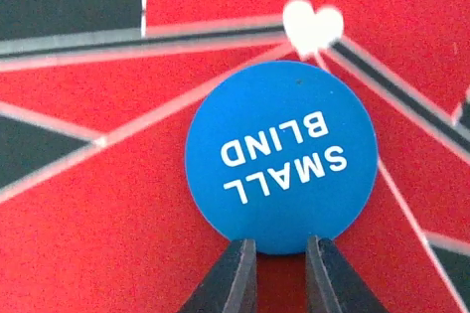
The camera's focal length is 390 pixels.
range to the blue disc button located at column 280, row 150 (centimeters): 9.4
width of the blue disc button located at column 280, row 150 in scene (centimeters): 4.7
